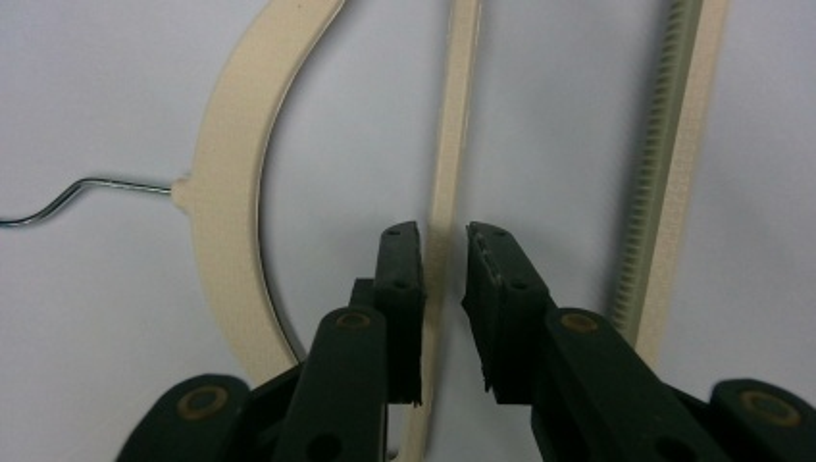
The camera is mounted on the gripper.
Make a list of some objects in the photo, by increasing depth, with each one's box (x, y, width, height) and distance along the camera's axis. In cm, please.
1. curved wooden piece: [171, 0, 172, 385]; 11.4 cm
2. thin wooden stick: [398, 0, 83, 462]; 11.7 cm
3. bent metal wire: [0, 177, 171, 50]; 11.9 cm

